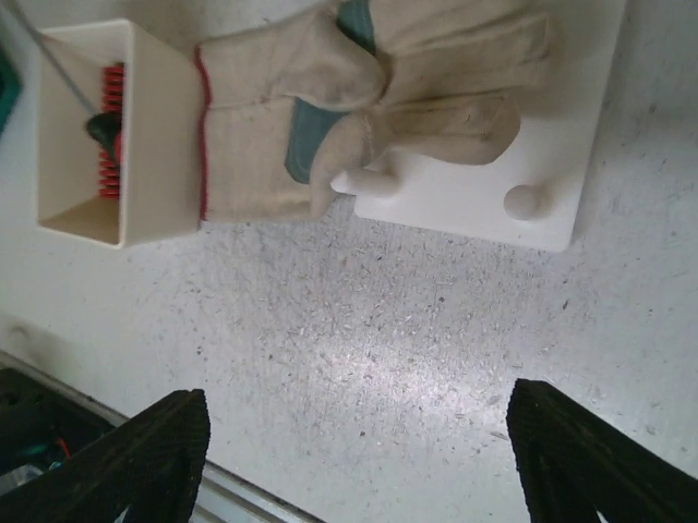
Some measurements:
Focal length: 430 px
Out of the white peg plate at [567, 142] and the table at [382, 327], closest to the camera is the white peg plate.
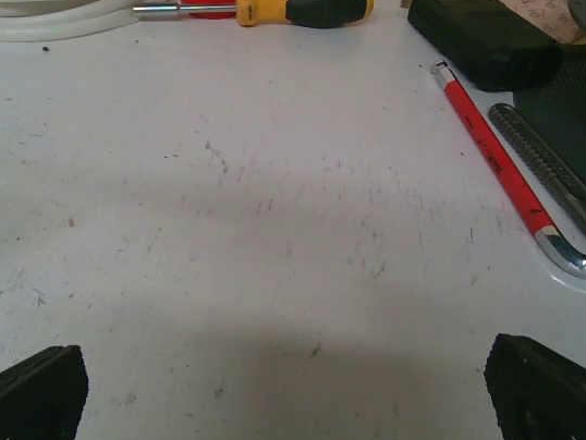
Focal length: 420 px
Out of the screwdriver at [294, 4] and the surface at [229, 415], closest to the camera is the surface at [229, 415].
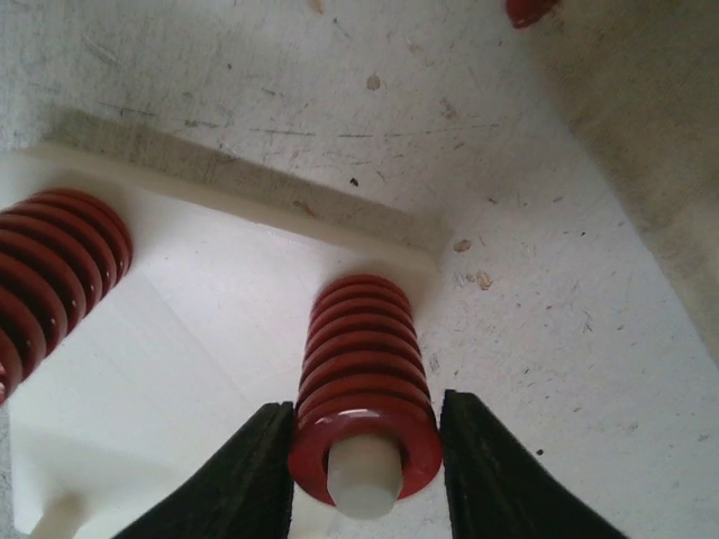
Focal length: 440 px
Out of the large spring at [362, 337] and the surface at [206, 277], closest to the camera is the large spring at [362, 337].
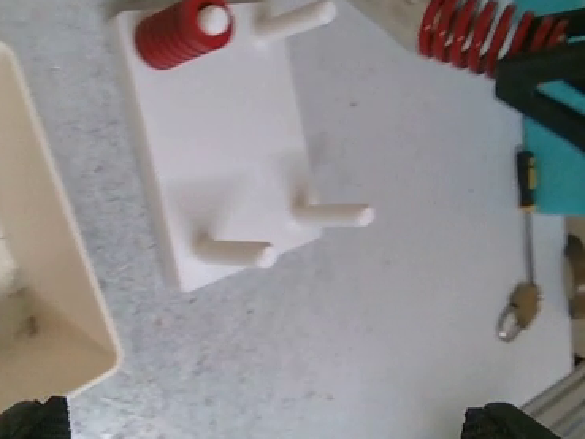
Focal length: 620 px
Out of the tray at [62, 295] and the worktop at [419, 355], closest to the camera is the tray.
